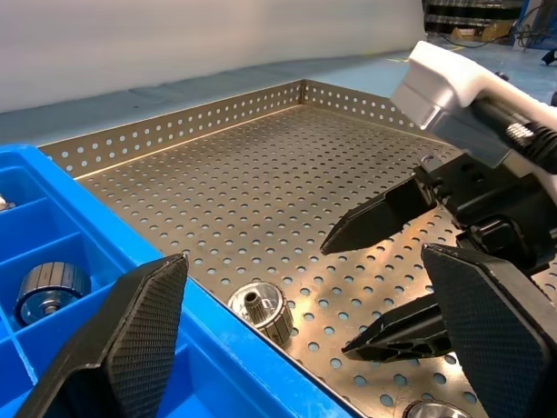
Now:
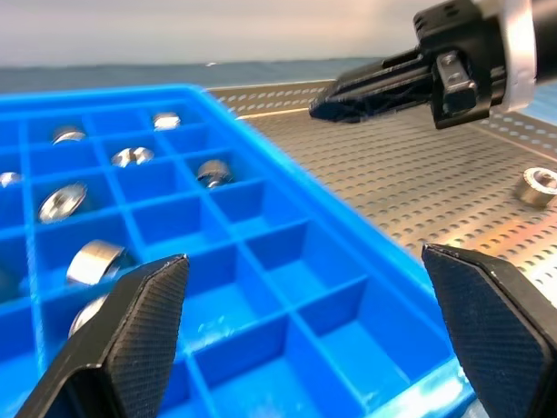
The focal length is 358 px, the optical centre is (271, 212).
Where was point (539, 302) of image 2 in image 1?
on the gripper
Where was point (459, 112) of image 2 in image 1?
moved
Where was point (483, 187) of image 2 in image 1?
hidden
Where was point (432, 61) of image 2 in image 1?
moved
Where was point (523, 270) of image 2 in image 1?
hidden
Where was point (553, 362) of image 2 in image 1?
on the gripper
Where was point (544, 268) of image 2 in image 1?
hidden
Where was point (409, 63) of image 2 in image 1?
moved
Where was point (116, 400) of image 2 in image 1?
on the gripper
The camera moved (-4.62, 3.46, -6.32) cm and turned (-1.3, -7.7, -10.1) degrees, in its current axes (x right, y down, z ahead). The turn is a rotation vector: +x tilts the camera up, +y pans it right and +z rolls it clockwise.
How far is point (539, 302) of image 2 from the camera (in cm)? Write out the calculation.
In image 1: it moves with the camera, so can't triangulate
Depth by eye ≈ 6.8 cm
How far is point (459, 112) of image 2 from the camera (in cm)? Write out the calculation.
In image 1: it moved, so can't triangulate
Depth by eye ≈ 17.9 cm
